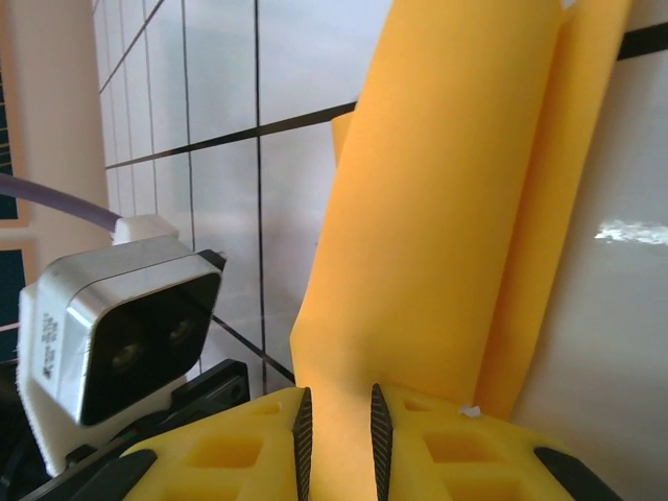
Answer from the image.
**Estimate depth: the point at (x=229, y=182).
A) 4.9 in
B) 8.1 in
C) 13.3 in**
B

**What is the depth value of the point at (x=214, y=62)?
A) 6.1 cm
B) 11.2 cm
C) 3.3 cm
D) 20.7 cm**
D

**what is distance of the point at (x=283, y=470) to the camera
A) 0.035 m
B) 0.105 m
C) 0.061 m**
C

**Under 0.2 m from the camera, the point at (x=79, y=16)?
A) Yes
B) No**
B

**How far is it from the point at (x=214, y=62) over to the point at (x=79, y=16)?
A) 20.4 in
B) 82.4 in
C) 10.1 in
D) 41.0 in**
A

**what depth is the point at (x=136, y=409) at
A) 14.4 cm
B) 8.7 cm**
A

